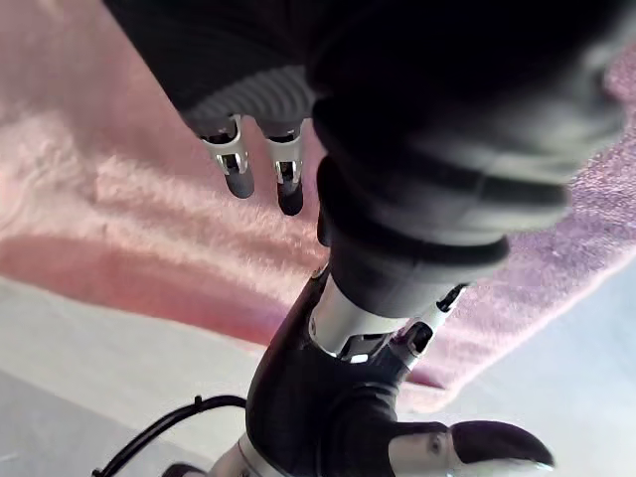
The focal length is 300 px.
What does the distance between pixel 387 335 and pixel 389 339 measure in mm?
14

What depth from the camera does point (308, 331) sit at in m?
0.130

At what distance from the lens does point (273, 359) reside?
0.137 metres

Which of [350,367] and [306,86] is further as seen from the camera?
[350,367]

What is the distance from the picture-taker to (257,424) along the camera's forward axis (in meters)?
0.135

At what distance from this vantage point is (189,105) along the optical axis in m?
0.087

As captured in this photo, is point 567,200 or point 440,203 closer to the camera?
point 440,203

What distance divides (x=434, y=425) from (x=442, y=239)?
0.081m

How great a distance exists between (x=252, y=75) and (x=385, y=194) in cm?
4.4

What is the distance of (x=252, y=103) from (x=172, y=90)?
0.075 feet

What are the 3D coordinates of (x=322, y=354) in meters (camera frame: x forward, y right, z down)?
(0.130, -0.001, 0.046)

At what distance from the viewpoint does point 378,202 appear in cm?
6.5

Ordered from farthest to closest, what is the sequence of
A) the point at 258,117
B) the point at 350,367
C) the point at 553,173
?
the point at 350,367 > the point at 258,117 > the point at 553,173

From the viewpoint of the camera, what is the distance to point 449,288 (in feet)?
0.265

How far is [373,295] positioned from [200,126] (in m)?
0.081

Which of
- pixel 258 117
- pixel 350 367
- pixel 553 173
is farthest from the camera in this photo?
pixel 350 367

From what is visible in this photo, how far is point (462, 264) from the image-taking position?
7.1 cm

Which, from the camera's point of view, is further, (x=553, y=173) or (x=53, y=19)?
(x=53, y=19)

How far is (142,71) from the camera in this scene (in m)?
0.174

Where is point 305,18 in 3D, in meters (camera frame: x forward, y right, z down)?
(0.053, -0.004, -0.041)

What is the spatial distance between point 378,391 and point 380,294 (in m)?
0.069

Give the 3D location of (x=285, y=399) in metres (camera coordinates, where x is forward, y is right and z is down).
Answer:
(0.132, -0.018, 0.066)

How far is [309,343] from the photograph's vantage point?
0.131 meters
